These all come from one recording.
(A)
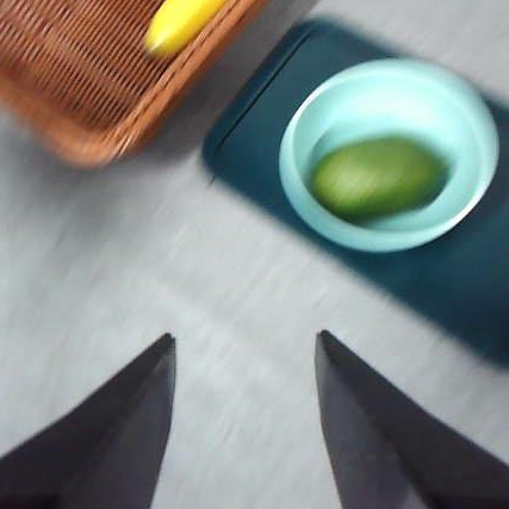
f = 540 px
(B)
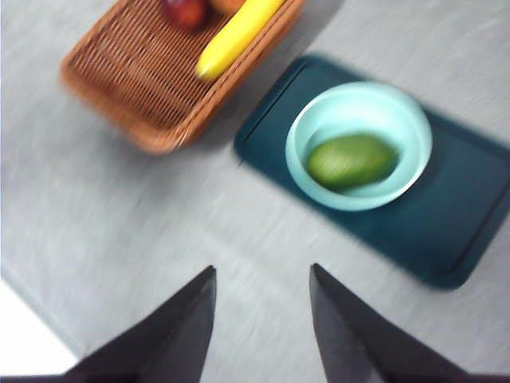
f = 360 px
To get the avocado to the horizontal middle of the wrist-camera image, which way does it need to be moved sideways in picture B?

left

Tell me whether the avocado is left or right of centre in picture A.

right

